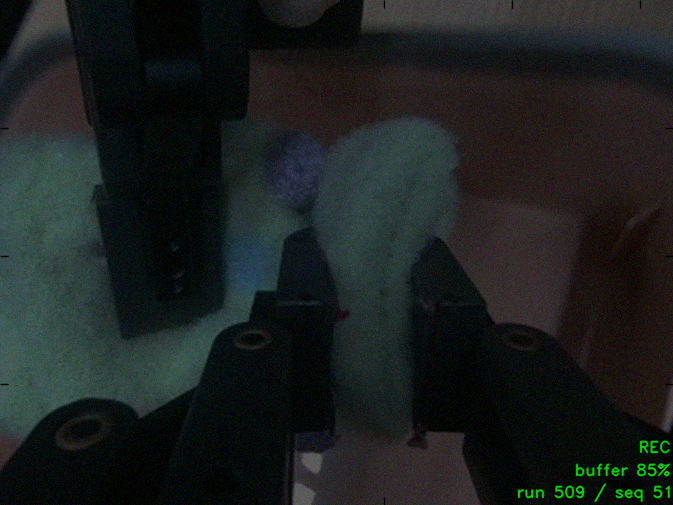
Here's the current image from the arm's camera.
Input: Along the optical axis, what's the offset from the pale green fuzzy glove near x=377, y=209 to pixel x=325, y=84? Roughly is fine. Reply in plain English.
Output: By about 68 mm.
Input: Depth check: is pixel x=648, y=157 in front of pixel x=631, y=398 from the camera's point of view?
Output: Yes
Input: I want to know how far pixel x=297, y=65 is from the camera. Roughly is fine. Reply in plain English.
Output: Close to 151 mm.
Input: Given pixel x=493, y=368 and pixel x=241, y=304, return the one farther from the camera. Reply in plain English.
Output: Pixel x=241, y=304, it's more distant.
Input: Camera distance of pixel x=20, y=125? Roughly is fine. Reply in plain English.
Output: Maybe 204 mm.
